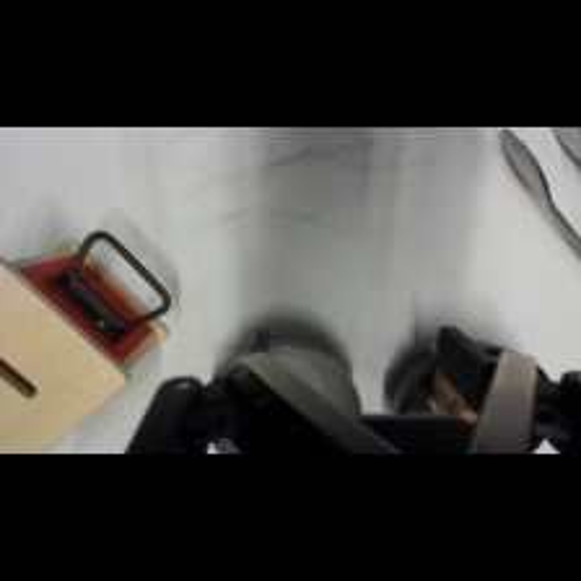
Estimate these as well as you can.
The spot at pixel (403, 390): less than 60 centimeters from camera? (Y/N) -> Y.
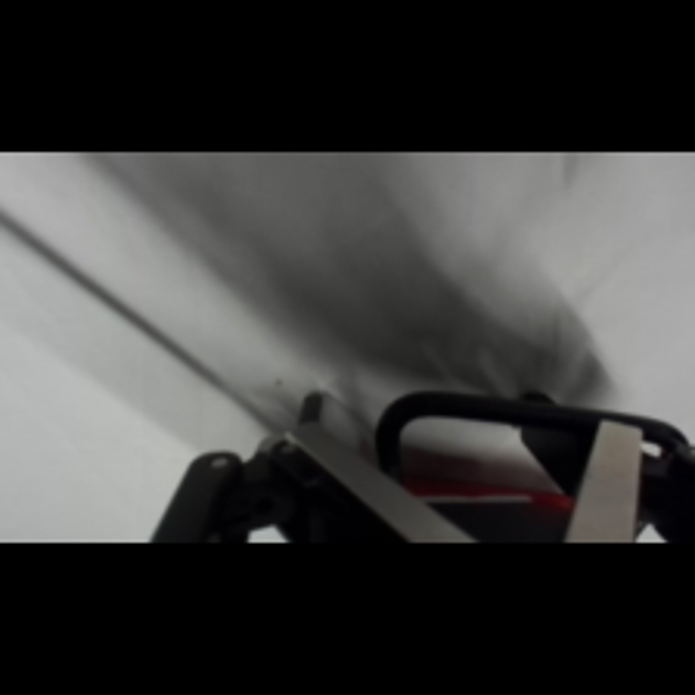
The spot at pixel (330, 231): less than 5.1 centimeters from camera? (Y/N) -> N.
